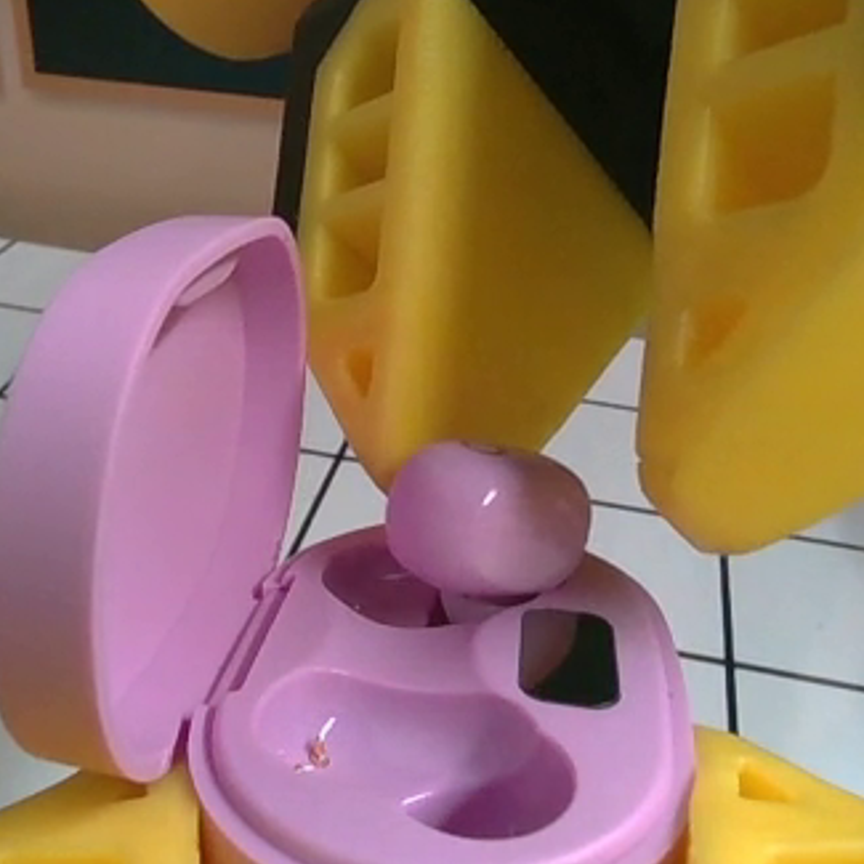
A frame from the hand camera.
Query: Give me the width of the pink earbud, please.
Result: The pink earbud: about 14 millimeters.
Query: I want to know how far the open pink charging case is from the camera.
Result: About 84 millimeters.
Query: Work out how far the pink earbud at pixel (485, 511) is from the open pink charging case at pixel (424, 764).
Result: It's about 23 millimeters.
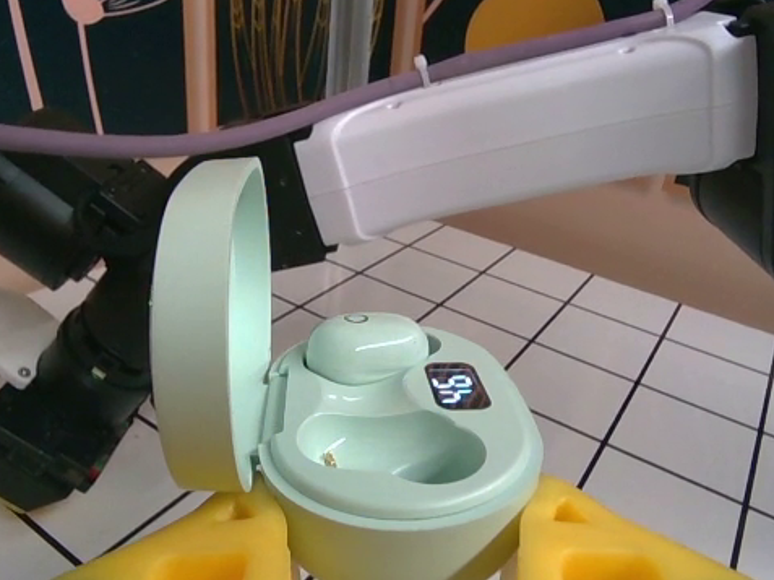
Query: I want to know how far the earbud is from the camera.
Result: About 105 millimeters.
